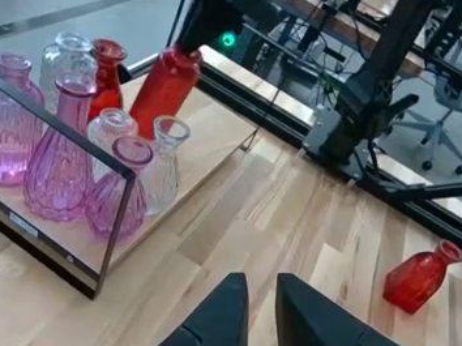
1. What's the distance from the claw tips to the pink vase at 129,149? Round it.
~29 centimeters
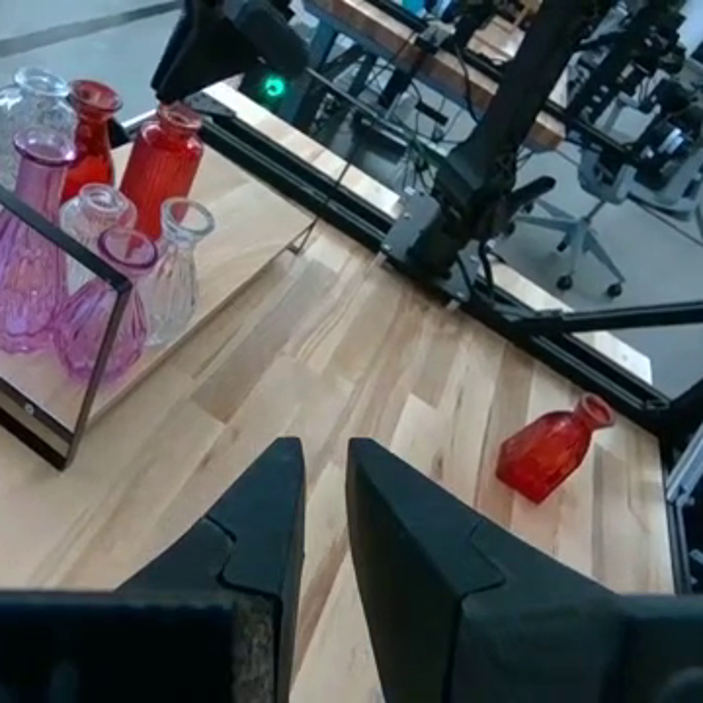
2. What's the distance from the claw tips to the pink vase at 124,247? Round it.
~30 centimeters
